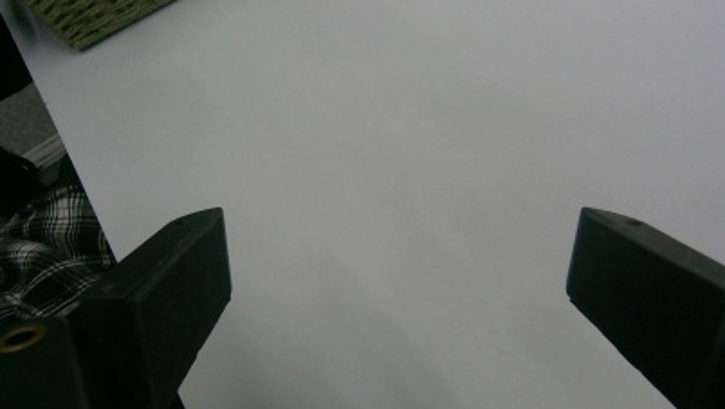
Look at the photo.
plaid sleeve position in the image = column 24, row 254
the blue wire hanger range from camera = Not in this picture
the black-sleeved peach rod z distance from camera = No black-sleeved peach rod visible
